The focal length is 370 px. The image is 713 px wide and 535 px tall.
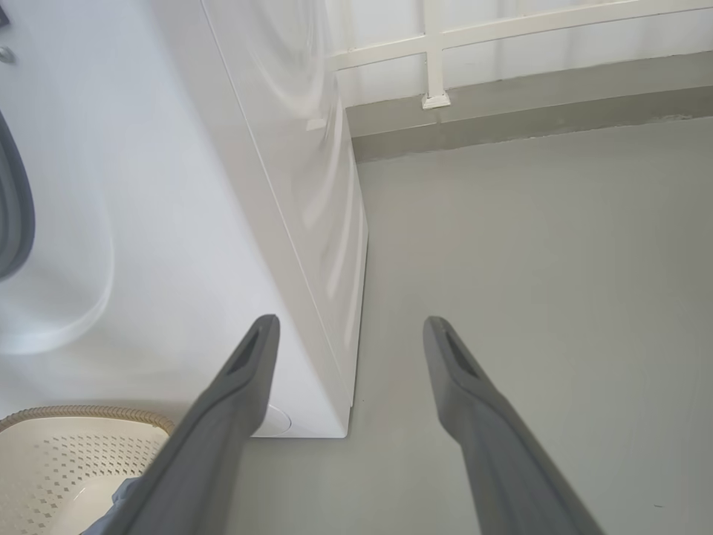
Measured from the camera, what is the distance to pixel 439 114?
85.7cm

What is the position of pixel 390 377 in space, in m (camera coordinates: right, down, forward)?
(0.041, 0.141, 0.467)

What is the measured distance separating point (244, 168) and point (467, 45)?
89.4cm

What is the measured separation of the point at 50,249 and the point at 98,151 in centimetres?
13.1

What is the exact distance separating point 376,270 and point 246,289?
1.285 ft

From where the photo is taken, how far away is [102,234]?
22.8cm

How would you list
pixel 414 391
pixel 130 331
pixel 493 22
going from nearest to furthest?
pixel 130 331, pixel 414 391, pixel 493 22

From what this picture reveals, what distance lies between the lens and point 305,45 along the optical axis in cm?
36.0

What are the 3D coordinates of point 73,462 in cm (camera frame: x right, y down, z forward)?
(-34.7, 23.9, 41.4)

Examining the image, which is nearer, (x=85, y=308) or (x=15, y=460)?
(x=85, y=308)

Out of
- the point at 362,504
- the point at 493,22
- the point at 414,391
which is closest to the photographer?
the point at 362,504

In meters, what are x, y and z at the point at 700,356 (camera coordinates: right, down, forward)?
(0.382, 0.099, 0.410)

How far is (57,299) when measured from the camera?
29.5 centimetres

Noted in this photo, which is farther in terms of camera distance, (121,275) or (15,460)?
(15,460)

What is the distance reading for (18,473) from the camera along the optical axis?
380mm

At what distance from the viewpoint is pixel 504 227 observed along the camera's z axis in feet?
2.098

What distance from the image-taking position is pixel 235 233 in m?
0.210

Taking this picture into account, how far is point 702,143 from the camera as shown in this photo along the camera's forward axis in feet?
2.308

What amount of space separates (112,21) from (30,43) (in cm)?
5.4

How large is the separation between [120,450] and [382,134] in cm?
76.5

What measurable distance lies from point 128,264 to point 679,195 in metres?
0.793

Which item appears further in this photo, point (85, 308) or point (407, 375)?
point (407, 375)

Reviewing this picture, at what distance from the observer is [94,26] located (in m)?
0.140
